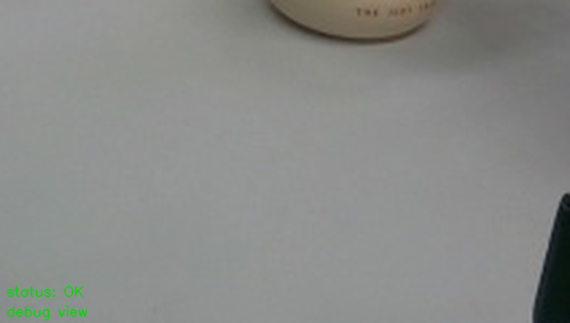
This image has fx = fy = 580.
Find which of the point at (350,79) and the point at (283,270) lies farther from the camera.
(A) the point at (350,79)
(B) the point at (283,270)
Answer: A
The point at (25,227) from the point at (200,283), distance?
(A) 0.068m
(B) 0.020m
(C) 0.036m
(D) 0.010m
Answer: A
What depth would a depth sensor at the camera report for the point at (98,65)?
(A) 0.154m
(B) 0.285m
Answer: B
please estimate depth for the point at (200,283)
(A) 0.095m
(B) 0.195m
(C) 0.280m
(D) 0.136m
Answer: B
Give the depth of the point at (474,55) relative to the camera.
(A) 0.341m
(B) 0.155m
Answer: A
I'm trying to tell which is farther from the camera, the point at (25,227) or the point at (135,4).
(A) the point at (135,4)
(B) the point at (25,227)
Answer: A
